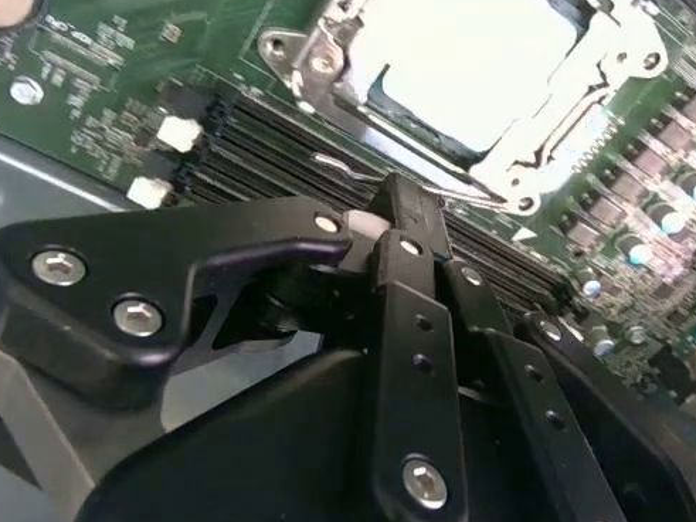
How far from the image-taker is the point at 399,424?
7.3 centimetres

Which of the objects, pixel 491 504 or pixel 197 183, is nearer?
pixel 491 504

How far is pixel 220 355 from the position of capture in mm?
109

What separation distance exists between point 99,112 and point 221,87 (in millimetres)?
36

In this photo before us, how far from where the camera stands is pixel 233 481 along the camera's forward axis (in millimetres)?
64

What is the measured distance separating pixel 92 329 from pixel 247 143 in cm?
10.5

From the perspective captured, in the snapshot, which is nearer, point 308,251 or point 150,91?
point 308,251

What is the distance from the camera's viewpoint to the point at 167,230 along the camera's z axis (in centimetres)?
9.2

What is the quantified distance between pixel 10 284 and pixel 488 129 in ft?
0.432

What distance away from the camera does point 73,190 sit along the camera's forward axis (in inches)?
6.55

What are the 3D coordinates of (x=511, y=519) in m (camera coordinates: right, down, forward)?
(0.022, 0.034, 0.075)

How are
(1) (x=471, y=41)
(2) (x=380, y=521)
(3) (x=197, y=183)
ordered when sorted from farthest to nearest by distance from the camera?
1. (3) (x=197, y=183)
2. (1) (x=471, y=41)
3. (2) (x=380, y=521)

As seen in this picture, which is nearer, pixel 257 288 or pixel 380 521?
pixel 380 521

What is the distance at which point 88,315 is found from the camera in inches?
2.79

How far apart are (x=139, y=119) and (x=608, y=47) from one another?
0.447 ft

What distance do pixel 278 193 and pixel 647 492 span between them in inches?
4.89

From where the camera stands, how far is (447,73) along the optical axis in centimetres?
15.2

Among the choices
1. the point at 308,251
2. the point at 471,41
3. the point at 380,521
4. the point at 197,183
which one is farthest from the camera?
the point at 197,183

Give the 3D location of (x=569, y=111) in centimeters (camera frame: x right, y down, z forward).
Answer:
(6.6, -4.5, 16.4)

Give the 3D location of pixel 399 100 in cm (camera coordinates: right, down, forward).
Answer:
(1.4, -4.5, 15.6)

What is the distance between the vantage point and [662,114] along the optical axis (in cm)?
17.1

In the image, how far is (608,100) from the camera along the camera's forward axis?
16.3 cm
